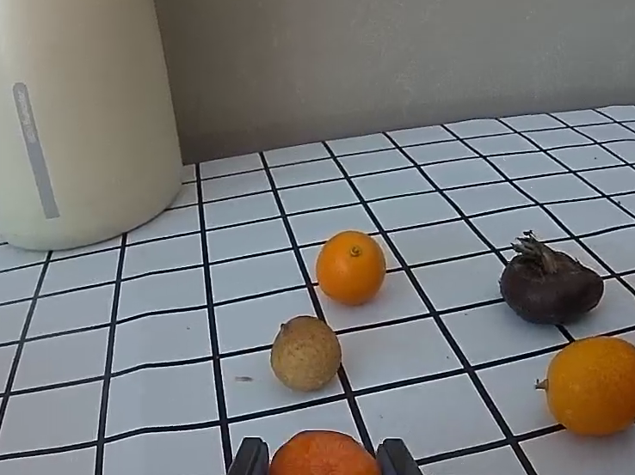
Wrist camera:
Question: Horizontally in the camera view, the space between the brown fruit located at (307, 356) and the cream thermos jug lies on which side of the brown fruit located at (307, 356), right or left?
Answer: left

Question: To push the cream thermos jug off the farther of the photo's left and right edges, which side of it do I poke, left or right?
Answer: left

